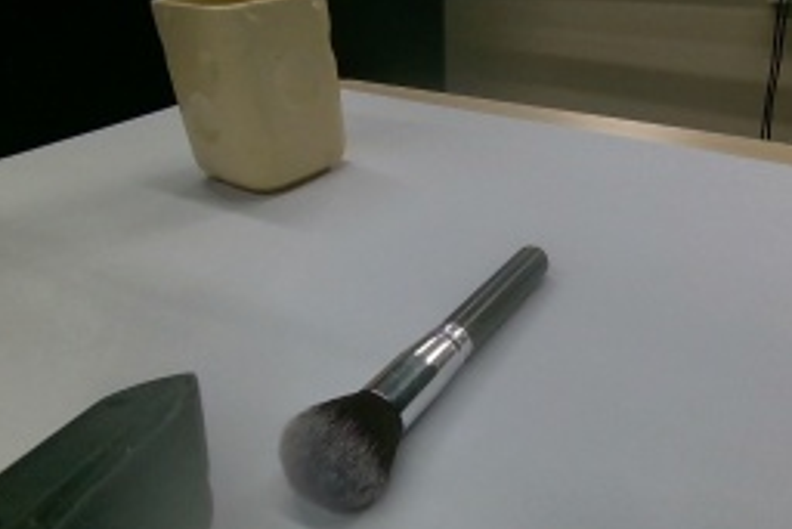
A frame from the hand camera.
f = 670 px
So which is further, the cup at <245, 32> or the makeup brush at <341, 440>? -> the cup
